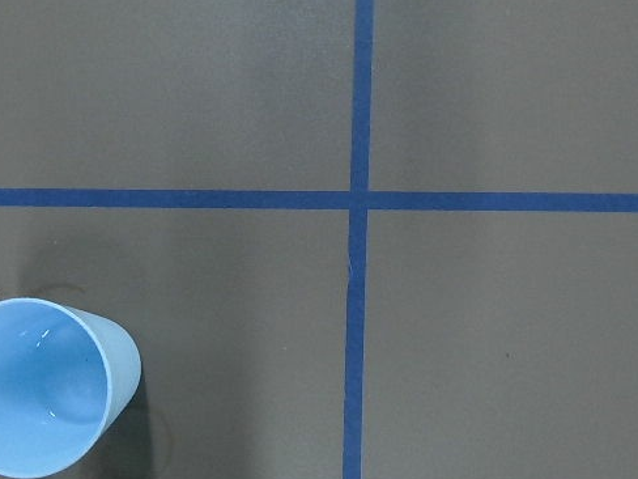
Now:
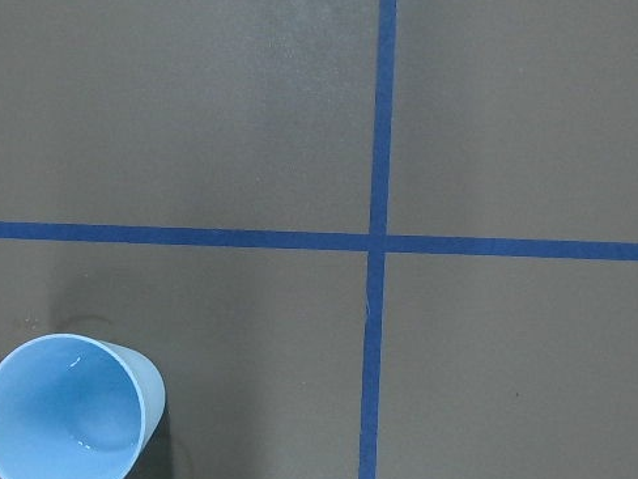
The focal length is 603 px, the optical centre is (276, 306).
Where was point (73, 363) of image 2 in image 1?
[43, 332]
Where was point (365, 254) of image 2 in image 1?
[346, 212]
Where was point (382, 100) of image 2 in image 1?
[361, 48]
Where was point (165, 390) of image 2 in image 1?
[140, 360]
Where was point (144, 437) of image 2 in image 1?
[112, 406]
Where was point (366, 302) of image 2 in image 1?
[349, 263]
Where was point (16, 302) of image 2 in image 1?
out of view
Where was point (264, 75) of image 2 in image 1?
[236, 25]
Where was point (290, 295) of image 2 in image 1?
[269, 257]
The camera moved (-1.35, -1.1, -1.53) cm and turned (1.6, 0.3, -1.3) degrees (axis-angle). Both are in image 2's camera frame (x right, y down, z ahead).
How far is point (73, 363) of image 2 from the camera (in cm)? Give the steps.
In image 1: (43, 332)
Lens distortion: small
Corrected for the turn = (43, 332) rotated by (-1.6, -0.3, 1.3) degrees = (38, 344)
Parallax in x = 38 - 73 = -35 px
Pixels from centre = 38 - 276 = -238 px
Depth = (focal length · move right - pixels from centre · move ahead) / parallax = (603 · (-1.35) - (-238) · (-1.53)) / (-35) = (-814.05 - 364.14) / (-35) = -1178.19 / (-35) = 33.7 cm
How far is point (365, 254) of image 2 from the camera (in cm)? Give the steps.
In image 1: (346, 212)
Lens distortion: small
Corrected for the turn = (346, 212) rotated by (-1.6, -0.3, 1.3) degrees = (344, 231)
Parallax in y = 231 - 254 = -23 px
Pixels from centre = 231 - 306 = -75 px
Depth = (focal length · move down - pixels from centre · move ahead) / parallax = (603 · (-1.1) - (-75) · (-1.53)) / (-23) = (-663.3 - 114.75) / (-23) = -778.05 / (-23) = 33.8 cm
